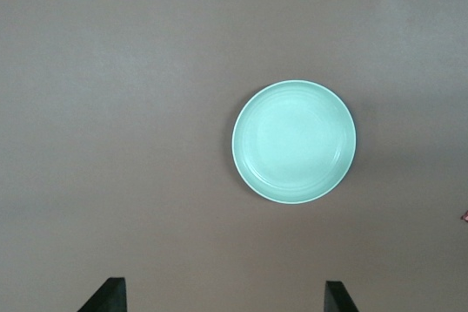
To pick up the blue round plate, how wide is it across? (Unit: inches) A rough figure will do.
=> About 8 inches.
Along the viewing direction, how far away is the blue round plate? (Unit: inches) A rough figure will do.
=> 22 inches, roughly.
